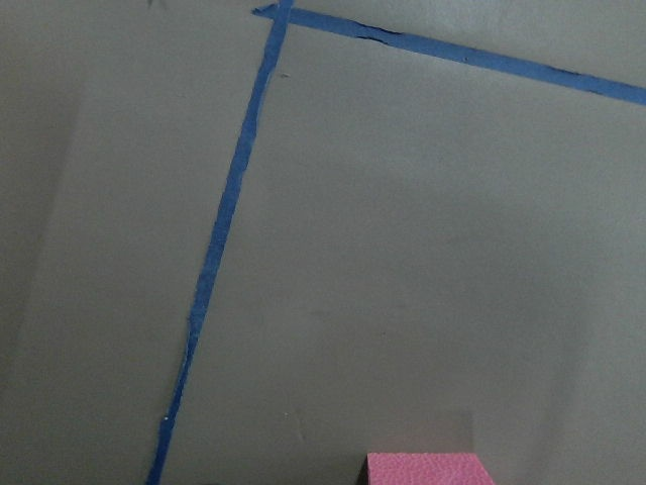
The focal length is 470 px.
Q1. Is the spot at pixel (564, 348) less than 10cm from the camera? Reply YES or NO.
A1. NO

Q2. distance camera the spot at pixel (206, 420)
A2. 27.7cm

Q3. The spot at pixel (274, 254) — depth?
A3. 28.0cm

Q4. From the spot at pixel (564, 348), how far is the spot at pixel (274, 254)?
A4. 17.7cm

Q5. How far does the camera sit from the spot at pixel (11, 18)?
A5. 29.5cm

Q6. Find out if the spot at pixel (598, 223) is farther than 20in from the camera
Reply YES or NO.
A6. NO

